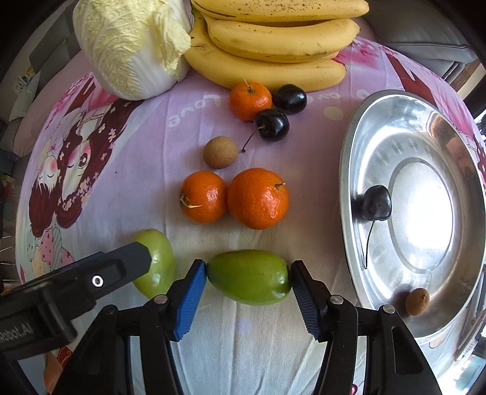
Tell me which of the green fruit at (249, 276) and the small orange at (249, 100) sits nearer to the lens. the green fruit
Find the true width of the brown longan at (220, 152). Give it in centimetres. ~2.6 centimetres
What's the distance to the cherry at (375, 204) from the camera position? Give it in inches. ~4.3 inches
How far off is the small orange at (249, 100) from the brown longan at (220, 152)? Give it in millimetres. ~50 millimetres
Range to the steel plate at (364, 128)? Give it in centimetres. ~11.3 centimetres
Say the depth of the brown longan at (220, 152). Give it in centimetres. ~12.7 centimetres
